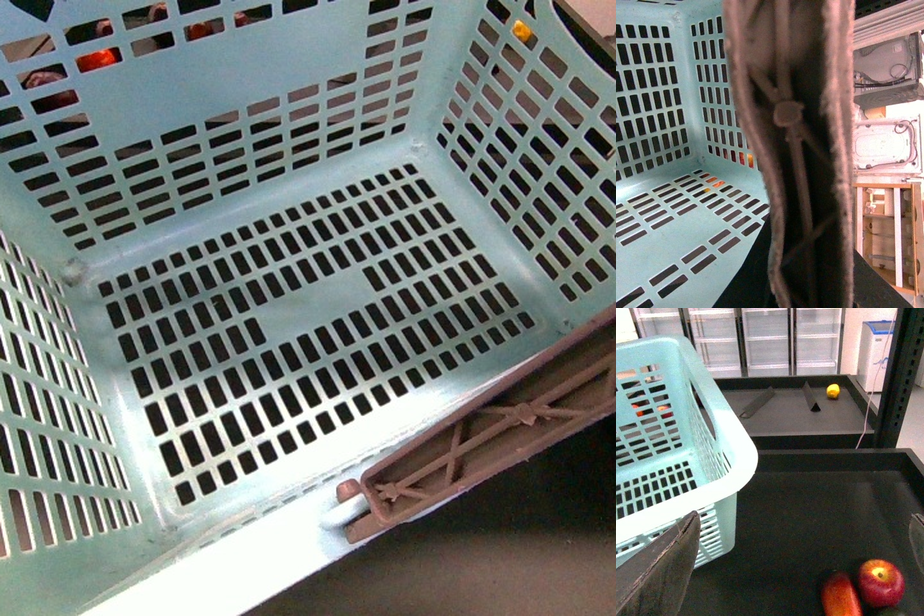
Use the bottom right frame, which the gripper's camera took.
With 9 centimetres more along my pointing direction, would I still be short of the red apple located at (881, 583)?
Yes
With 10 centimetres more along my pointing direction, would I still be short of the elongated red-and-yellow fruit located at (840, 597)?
Yes
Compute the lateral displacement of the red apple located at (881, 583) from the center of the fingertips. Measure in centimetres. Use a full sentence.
The off-center distance of the red apple located at (881, 583) from the gripper centerline is 15.8 centimetres to the right.
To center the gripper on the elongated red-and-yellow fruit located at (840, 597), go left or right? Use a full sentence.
To line up with the elongated red-and-yellow fruit located at (840, 597), the gripper must shift right.
